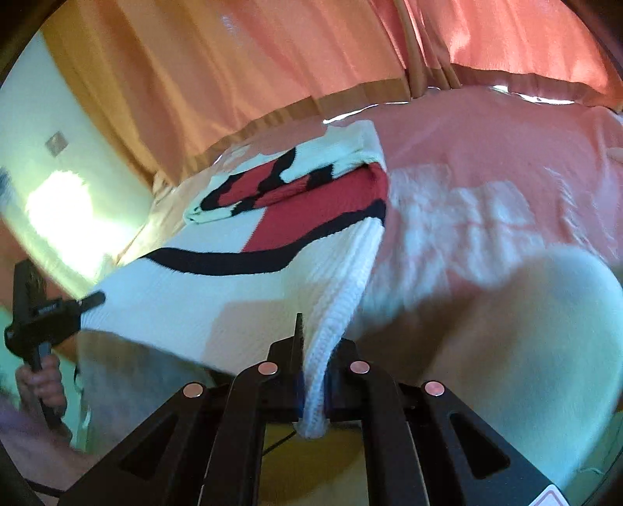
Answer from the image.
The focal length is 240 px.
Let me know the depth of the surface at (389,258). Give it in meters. approx. 0.266 meters
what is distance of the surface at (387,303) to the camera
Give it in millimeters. approx. 234 millimeters
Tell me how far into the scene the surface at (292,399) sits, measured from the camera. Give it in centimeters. approx. 6.9 centimeters
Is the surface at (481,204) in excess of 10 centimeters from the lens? yes
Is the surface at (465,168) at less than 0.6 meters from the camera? yes
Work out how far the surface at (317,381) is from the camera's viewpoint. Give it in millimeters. approx. 82 millimeters
